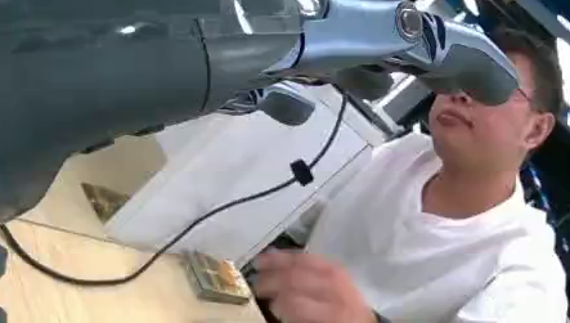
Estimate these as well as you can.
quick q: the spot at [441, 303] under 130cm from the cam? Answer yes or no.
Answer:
Yes
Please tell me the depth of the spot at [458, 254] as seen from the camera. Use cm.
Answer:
Approx. 67.7cm
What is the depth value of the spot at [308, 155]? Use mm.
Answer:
Approx. 540mm
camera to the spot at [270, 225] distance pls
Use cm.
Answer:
Approx. 58.2cm
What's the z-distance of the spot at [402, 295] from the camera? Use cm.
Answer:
Approx. 70.2cm
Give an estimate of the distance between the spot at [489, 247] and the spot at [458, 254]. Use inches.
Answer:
Approx. 1.6in
